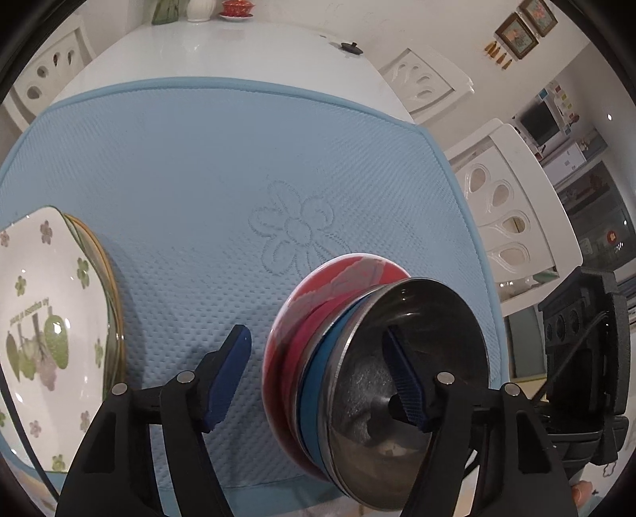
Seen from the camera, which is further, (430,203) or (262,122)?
(430,203)

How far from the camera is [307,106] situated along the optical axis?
0.949 ft

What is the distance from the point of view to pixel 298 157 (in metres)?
0.24

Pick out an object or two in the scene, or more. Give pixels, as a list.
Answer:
- stacked bowls (357, 357)

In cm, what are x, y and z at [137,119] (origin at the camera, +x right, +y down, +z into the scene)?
(-20.6, -16.9, 18.9)

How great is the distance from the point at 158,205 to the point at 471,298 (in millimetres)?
358

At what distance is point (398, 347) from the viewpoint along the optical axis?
0.308ft

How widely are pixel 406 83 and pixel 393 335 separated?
30.68 inches

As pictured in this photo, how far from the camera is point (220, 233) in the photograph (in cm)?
18.5

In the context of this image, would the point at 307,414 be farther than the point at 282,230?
No

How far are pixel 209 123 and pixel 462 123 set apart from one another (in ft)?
1.91

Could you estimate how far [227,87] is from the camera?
25.4cm

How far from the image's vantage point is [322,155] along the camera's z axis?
0.850 ft

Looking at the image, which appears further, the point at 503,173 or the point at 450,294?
the point at 503,173

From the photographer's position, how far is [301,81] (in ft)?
1.11

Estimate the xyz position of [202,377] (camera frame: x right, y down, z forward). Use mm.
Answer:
(-40, 40, 74)

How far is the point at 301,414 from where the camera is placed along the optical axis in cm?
8.0

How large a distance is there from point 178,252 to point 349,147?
0.23 meters
